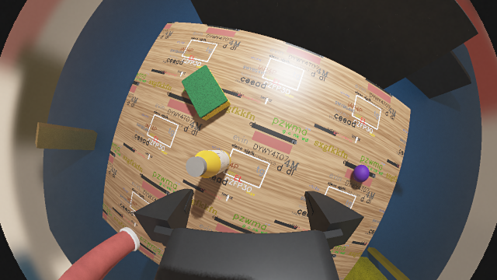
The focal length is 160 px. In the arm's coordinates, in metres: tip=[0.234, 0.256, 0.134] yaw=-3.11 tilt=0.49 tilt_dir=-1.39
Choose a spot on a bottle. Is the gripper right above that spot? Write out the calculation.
Bottle: at (210, 163)
Spot straight below the gripper: (258, 167)
Gap right in the picture: about -0.070 m
Gap up in the picture: about 0.017 m
Picture right, in the arm's axes = (cos(yaw), sin(yaw)) = (cos(-3.11), sin(-3.11)) = (-1.000, -0.032)
Picture up, in the arm's axes = (-sin(yaw), cos(yaw)) = (0.032, -1.000)
Move = gap right * picture right + gap up * picture up = -0.070 * (-1.000, -0.032) + 0.017 * (0.032, -1.000) = (0.071, -0.015) m
New position = tip + move = (0.234, 0.256) + (0.071, -0.015) = (0.305, 0.241) m
Distance to move = sqrt(0.071^2 + (-0.015)^2) = 0.073 m
Lined up (within 0.02 m)? 0.073 >= 0.02, so no
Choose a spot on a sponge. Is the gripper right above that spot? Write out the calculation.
Sponge: at (205, 92)
Spot straight below the gripper: (258, 167)
Gap right in the picture: about -0.119 m
Gap up in the picture: about 0.166 m
Picture right, in the arm's axes = (cos(yaw), sin(yaw)) = (cos(-3.11), sin(-3.11)) = (-1.000, -0.032)
Picture up, in the arm's axes = (-sin(yaw), cos(yaw)) = (0.032, -1.000)
Move = gap right * picture right + gap up * picture up = -0.119 * (-1.000, -0.032) + 0.166 * (0.032, -1.000) = (0.124, -0.162) m
New position = tip + move = (0.234, 0.256) + (0.124, -0.162) = (0.358, 0.094) m
Distance to move = sqrt(0.124^2 + (-0.162)^2) = 0.204 m
Lined up (within 0.02 m)? 0.204 >= 0.02, so no
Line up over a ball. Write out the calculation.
Ball: at (361, 173)
Spot straight below the gripper: (258, 167)
Gap right in the picture: about 0.242 m
Gap up in the picture: about -0.016 m
Picture right, in the arm's axes = (cos(yaw), sin(yaw)) = (cos(-3.11), sin(-3.11)) = (-1.000, -0.032)
Picture up, in the arm's axes = (-sin(yaw), cos(yaw)) = (0.032, -1.000)
Move = gap right * picture right + gap up * picture up = 0.242 * (-1.000, -0.032) + (-0.016) * (0.032, -1.000) = (-0.243, 0.008) m
New position = tip + move = (0.234, 0.256) + (-0.243, 0.008) = (-0.009, 0.264) m
Distance to move = sqrt((-0.243)^2 + 0.008^2) = 0.243 m
Lined up to begin with (within 0.02 m)? 0.243 >= 0.02, so no
